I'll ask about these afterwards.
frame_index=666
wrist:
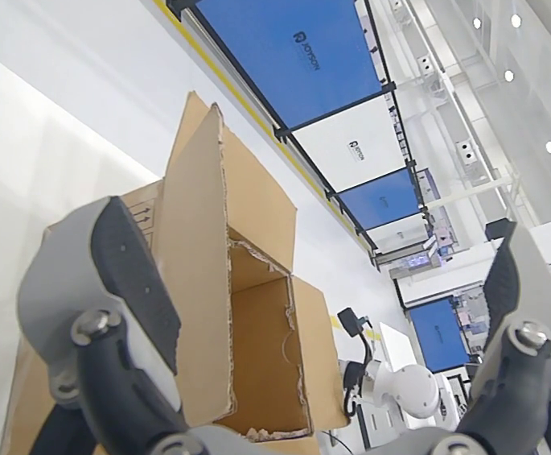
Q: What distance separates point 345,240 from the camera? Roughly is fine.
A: 15 ft
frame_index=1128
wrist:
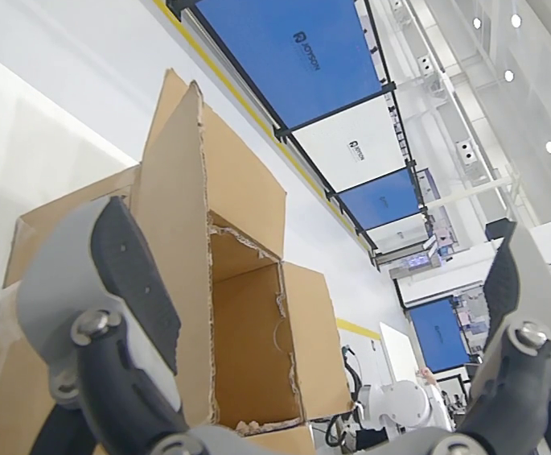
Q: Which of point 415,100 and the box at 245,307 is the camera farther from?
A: Point 415,100
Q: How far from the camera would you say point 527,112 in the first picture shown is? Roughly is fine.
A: 21 ft
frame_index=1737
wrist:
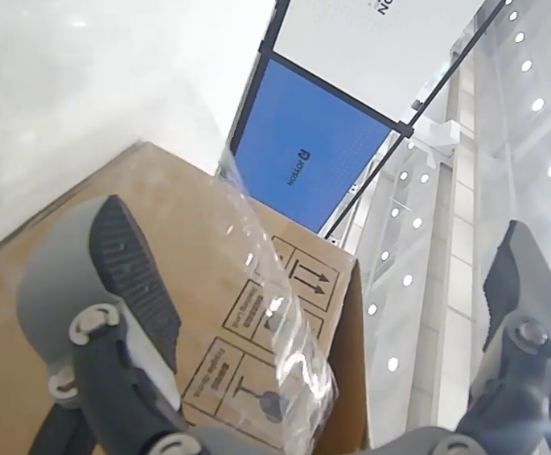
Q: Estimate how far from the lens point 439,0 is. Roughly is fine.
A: 6 ft
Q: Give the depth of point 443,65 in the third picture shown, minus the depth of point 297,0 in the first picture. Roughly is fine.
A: -1 ft
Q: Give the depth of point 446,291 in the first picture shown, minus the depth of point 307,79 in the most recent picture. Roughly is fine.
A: 11 ft
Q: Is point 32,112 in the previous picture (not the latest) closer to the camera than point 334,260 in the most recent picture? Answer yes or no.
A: No
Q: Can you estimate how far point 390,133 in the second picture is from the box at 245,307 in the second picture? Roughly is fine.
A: 11 ft
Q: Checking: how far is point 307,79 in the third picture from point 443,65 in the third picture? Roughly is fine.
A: 3 ft
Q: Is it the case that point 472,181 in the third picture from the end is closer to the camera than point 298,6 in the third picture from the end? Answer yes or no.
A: No
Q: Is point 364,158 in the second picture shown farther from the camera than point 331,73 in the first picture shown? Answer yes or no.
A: Yes
